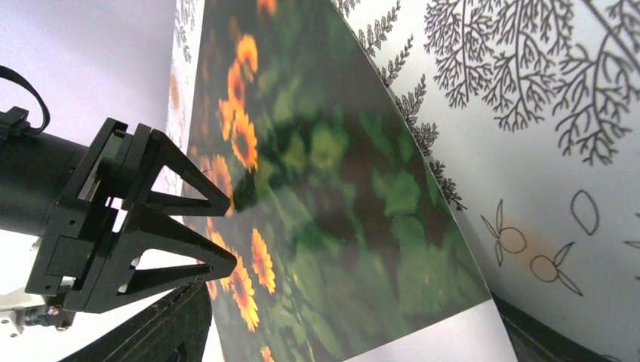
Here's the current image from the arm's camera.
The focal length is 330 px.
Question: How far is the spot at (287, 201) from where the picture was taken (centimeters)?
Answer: 18.5

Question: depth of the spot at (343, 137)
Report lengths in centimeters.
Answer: 13.3

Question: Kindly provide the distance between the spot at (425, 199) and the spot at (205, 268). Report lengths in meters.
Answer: 0.163

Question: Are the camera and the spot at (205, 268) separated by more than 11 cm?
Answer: yes

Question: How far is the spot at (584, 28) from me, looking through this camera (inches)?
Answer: 2.5

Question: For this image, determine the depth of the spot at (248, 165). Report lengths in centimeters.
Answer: 22.6

